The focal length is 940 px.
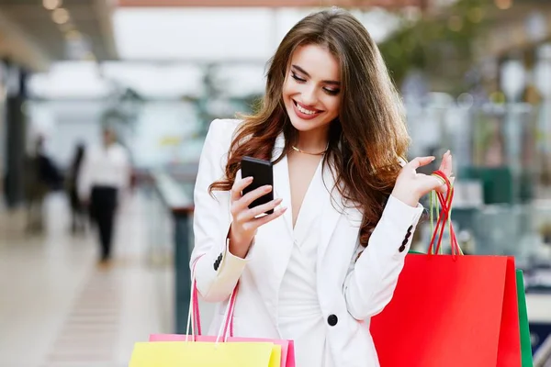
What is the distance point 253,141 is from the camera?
199 cm

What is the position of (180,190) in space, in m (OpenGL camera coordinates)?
(-0.82, -0.06, -8.11)

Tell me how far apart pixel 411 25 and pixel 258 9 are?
7.70 metres

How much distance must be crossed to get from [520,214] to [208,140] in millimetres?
4043

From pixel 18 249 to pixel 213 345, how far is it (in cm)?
1195

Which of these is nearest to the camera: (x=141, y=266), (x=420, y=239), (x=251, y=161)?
(x=251, y=161)

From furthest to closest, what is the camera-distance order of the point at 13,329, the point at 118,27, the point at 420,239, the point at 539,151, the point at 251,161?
the point at 118,27 > the point at 539,151 > the point at 13,329 > the point at 420,239 > the point at 251,161

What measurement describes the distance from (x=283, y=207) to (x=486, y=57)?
1341 centimetres

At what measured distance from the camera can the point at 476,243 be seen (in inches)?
209

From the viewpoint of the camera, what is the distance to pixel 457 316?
1.93 metres

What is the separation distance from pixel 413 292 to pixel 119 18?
19852 mm

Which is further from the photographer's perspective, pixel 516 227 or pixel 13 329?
pixel 13 329

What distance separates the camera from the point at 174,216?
217 inches

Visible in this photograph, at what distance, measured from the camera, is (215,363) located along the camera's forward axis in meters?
1.73

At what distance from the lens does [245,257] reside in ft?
6.00

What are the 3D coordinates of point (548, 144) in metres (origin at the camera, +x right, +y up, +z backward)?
(2.73, 0.39, -9.40)

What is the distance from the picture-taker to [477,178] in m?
6.62

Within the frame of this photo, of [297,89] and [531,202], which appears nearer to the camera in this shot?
[297,89]

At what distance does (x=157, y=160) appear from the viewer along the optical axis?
82.2ft

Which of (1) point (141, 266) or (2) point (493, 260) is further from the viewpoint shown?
(1) point (141, 266)

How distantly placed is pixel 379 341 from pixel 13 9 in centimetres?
1582

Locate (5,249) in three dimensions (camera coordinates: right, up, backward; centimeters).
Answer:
(-379, -92, -1323)

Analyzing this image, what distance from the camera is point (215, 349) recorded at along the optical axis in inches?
68.4
